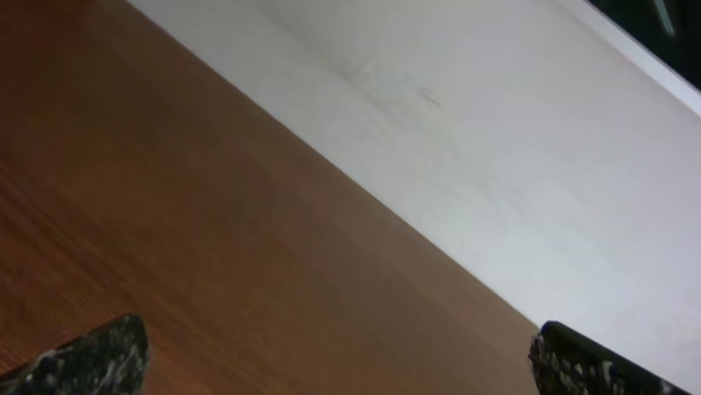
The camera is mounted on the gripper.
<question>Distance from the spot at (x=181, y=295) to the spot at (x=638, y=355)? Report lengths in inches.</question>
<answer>26.9 in</answer>
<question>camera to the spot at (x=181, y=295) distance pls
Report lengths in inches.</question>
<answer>11.7 in</answer>
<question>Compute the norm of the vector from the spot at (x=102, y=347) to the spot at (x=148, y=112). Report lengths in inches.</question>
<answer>16.8 in</answer>
